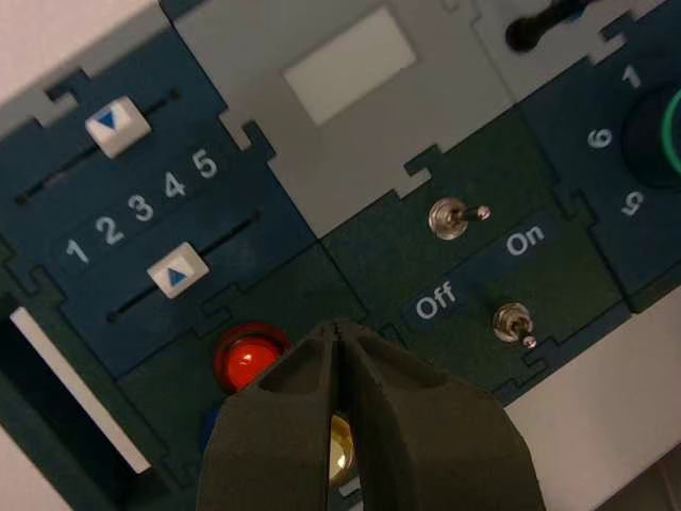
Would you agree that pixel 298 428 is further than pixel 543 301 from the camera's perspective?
No

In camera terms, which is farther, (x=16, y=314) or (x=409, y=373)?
(x=16, y=314)

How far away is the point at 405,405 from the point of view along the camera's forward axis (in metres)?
0.08

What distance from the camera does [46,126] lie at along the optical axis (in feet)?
0.54

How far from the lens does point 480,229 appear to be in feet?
0.65

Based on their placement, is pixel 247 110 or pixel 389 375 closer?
pixel 389 375

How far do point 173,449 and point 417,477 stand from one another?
0.489ft

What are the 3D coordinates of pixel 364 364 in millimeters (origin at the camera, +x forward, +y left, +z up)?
(102, -5, -24)

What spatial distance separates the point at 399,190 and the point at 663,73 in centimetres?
12.4

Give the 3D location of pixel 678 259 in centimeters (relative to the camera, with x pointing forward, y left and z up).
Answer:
(21.6, -15.0, -0.2)

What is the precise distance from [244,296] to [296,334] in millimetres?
27

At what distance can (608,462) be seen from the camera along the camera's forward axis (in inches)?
12.55

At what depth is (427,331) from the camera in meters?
0.20

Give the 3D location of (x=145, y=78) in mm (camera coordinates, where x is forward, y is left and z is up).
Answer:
(169, 74, 67)

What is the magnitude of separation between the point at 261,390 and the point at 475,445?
0.129 ft

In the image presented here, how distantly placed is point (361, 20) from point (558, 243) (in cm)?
12.4

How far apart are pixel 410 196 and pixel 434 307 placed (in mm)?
48

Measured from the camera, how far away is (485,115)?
19.5 centimetres

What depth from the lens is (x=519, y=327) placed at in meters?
0.20

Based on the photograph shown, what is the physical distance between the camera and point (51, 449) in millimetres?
178

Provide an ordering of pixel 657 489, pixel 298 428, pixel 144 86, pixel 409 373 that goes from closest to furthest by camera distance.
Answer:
pixel 298 428 < pixel 409 373 < pixel 144 86 < pixel 657 489

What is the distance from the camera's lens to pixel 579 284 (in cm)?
20.9

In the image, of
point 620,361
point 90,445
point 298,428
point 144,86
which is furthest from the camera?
point 620,361
